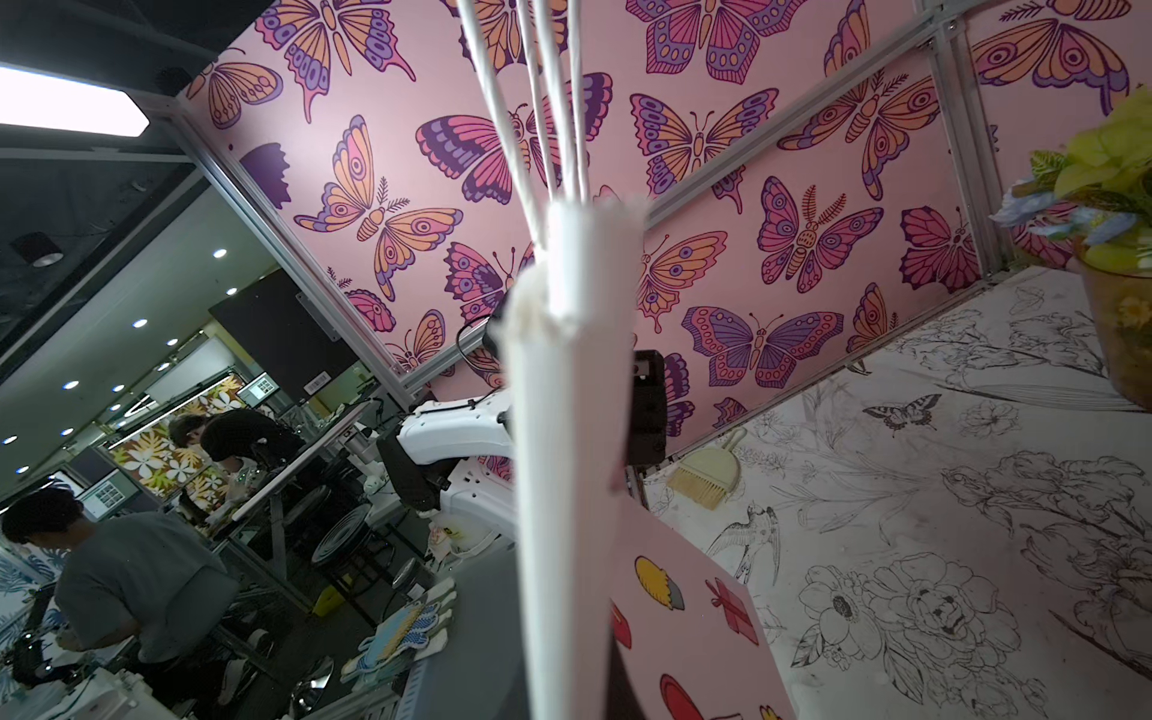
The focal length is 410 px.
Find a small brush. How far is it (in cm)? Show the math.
Location: (704, 474)
Opposite edges: (692, 499), (733, 431)
Span in the image = sqrt((733 - 692)**2 + (499 - 431)**2) = 79 px
Real span ~ 14.1 cm
Distance = focal length * real span / span in the image = 410 * 14.1 / 79 = 73.2 cm
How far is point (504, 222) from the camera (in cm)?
69.5
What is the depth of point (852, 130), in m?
0.64
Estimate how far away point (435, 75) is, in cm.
62.3
